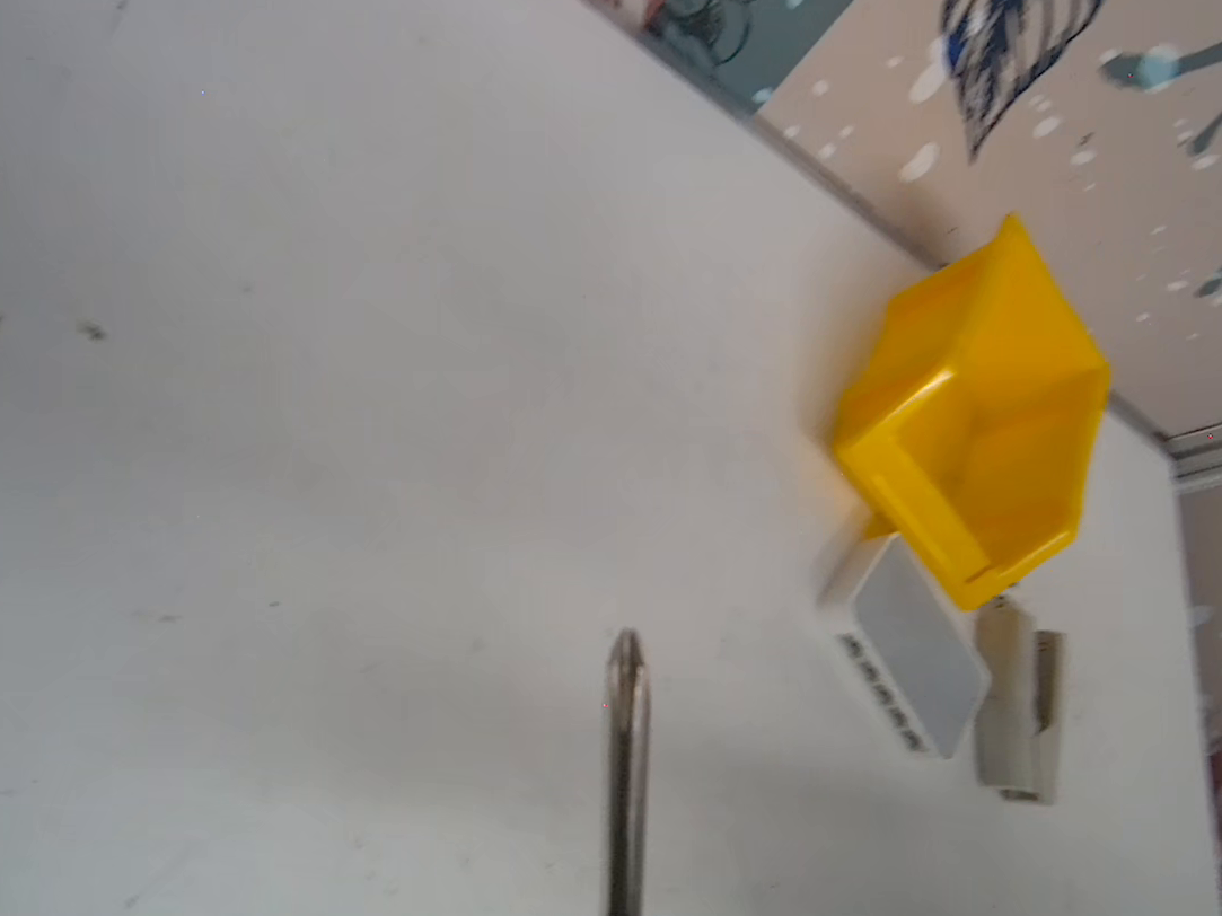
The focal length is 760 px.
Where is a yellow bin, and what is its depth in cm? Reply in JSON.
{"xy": [974, 404], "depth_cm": 51.9}
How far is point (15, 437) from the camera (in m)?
0.22
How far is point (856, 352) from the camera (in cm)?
46.3
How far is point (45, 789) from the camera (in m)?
0.21
